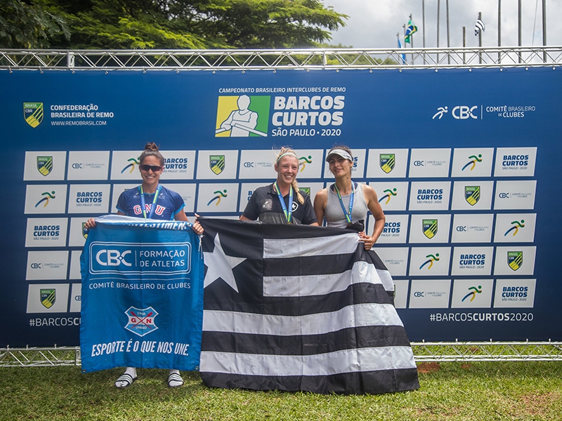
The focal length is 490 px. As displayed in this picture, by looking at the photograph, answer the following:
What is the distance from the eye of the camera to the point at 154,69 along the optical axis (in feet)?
15.6

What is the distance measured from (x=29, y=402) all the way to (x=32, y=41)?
202 inches

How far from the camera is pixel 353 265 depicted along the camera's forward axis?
3984mm

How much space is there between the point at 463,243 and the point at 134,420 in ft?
10.8

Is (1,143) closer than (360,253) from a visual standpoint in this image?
No

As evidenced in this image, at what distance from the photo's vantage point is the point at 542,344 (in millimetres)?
4727

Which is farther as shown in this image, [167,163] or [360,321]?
[167,163]

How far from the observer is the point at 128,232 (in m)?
3.92

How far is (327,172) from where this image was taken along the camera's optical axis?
480 cm

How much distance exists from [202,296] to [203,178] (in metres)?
1.35

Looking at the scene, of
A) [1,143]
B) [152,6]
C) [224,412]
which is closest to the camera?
[224,412]

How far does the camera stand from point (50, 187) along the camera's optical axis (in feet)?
15.6

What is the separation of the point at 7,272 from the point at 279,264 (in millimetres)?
2719

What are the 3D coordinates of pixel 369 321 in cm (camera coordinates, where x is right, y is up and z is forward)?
(69, -87, 385)

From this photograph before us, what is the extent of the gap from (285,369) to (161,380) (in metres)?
1.07

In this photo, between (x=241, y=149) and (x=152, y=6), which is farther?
(x=152, y=6)

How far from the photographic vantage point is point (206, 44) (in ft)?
50.9

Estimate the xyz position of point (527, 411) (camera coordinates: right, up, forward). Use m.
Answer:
(1.79, -1.47, 3.60)

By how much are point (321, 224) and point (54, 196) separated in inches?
102

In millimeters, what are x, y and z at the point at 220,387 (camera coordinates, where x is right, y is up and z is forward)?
(-476, -1388, 3865)

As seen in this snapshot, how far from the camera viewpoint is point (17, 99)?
4711 mm

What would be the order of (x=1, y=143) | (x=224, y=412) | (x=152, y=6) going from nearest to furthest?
(x=224, y=412), (x=1, y=143), (x=152, y=6)

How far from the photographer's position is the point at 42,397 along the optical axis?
3859 mm
